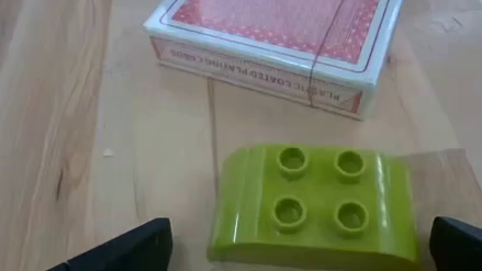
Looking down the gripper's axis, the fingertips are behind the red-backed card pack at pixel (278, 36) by 1.9 in.
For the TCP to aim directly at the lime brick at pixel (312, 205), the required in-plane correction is 0.0 in right and 0.6 in up.
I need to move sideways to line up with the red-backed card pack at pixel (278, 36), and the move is 0.3 in left.
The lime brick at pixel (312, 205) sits 3.8 in from the camera.
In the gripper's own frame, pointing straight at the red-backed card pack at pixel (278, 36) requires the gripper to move up.
